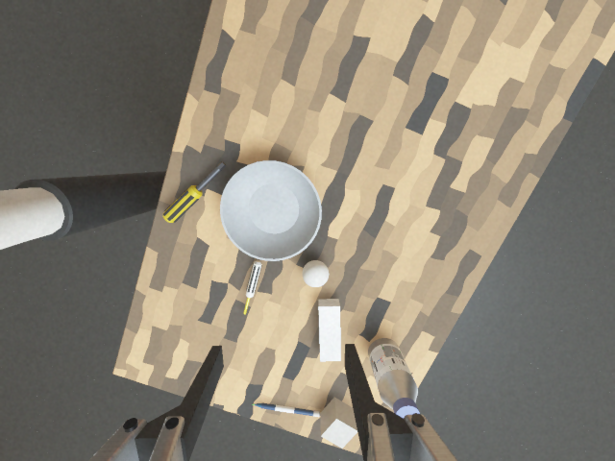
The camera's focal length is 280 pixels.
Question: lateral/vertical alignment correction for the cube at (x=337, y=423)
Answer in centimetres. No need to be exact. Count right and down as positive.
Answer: [7, 32]

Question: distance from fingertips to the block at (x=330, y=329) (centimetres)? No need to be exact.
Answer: 30

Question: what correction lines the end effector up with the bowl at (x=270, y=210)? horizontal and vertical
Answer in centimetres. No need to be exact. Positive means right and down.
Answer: [-4, -2]

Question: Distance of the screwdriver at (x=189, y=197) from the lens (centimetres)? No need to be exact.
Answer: 40

